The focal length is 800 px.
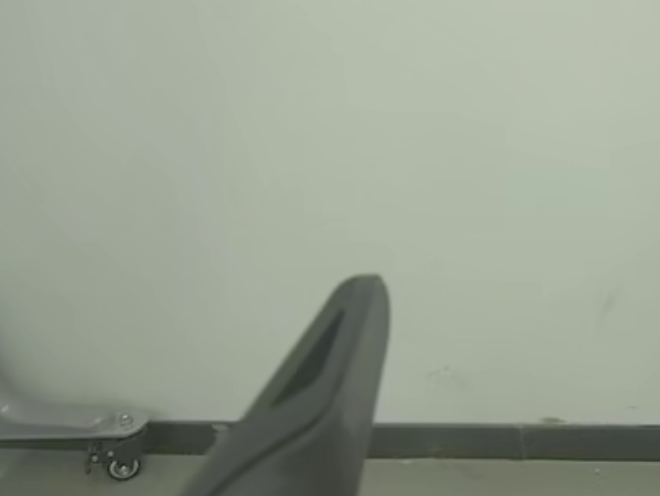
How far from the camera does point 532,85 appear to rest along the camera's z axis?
75.6 cm

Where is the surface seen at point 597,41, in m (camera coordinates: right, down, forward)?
(0.240, -0.188, 0.716)

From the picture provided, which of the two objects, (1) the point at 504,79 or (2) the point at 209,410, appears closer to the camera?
(1) the point at 504,79

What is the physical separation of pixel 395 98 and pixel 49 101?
1.271 ft

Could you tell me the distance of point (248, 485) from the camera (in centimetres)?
8.3

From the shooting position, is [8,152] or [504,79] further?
[8,152]

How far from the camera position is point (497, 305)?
2.844 ft

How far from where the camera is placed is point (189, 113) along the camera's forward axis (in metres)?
0.91

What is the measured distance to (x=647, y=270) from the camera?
0.78 metres

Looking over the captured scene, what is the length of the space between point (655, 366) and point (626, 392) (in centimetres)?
4.9

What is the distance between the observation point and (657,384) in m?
0.83

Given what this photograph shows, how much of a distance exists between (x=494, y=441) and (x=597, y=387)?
0.15m

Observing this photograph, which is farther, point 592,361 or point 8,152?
point 8,152

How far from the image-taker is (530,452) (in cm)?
92.6

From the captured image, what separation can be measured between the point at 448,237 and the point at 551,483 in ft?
1.04

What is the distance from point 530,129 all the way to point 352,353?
0.71m

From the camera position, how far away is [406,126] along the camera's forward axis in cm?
82.1

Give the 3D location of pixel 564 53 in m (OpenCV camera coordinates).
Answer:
(0.214, -0.180, 0.733)

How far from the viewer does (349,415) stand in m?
0.10

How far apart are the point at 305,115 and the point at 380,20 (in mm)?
127

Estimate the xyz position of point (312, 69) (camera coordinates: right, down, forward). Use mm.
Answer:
(-13, -173, 834)
